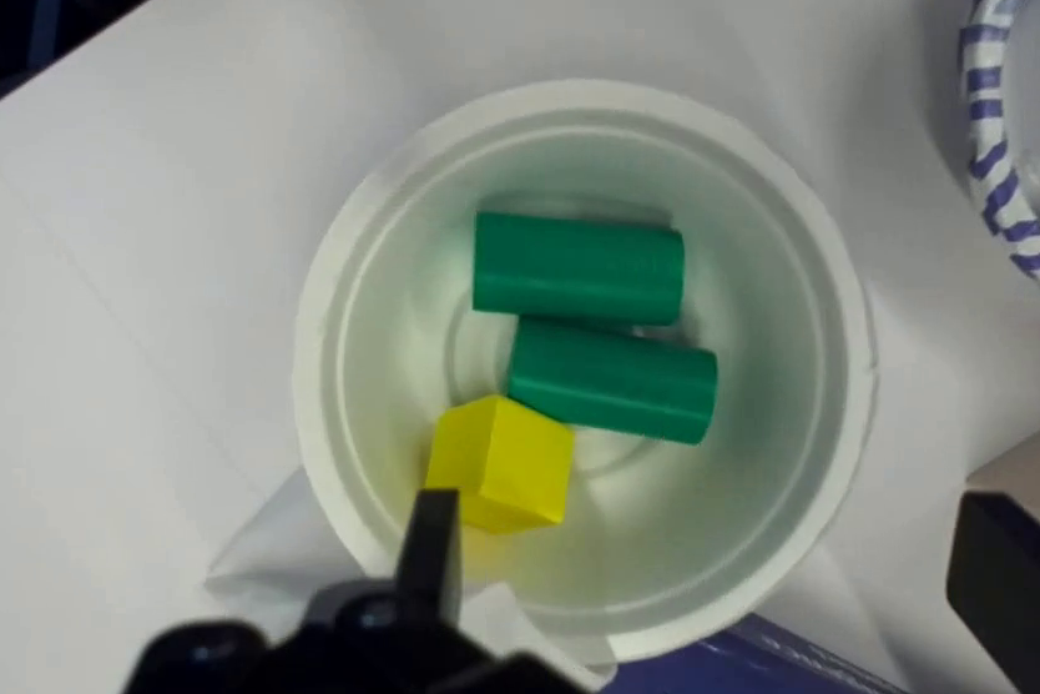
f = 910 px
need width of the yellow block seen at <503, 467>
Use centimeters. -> It's about 4.3 cm across.
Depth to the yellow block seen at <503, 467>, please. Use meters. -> Maybe 0.256 m.
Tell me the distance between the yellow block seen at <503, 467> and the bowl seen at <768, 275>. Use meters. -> Straight line: 0.095 m.
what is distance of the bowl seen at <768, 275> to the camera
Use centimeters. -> Roughly 26.6 cm from the viewpoint.
